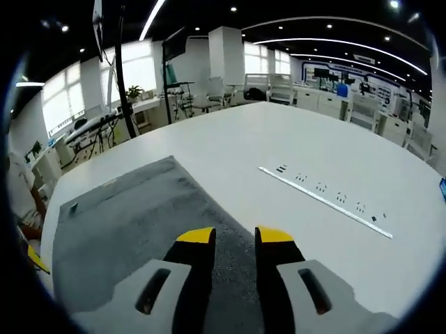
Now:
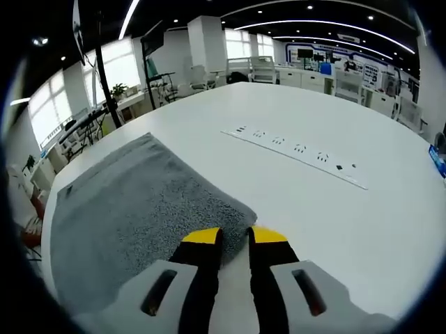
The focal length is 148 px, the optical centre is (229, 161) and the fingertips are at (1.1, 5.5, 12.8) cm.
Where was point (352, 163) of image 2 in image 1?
[383, 213]
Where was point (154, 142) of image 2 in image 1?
[177, 170]
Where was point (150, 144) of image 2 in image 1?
[172, 172]
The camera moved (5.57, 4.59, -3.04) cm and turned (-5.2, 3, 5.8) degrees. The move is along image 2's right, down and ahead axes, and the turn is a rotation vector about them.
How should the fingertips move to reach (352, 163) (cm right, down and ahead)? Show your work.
Same point in image 1: (383, 213)
Lens distortion: too large to triangulate
Estimated depth ≈ 18.0 cm
Right of the camera ≈ 20.3 cm
Down from the camera ≈ 0.3 cm
From the fingertips = (right, down, depth) - fingertips = (20.3, 0.3, 18.0) - (1.1, 5.5, 12.8) = (19.2, -5.2, 5.2) cm
Would closing now pinch that exact spot? no
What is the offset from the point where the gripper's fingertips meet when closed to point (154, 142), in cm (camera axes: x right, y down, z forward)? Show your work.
Same point in image 1: (177, 170)
Lens distortion: too large to triangulate
Estimated depth ≈ 28.5 cm
Right of the camera ≈ -16.2 cm
Down from the camera ≈ -4.2 cm
From the fingertips = (right, down, depth) - fingertips = (-16.2, -4.2, 28.5) - (1.1, 5.5, 12.8) = (-17.3, -9.7, 15.7) cm
Would closing now pinch that exact spot? no
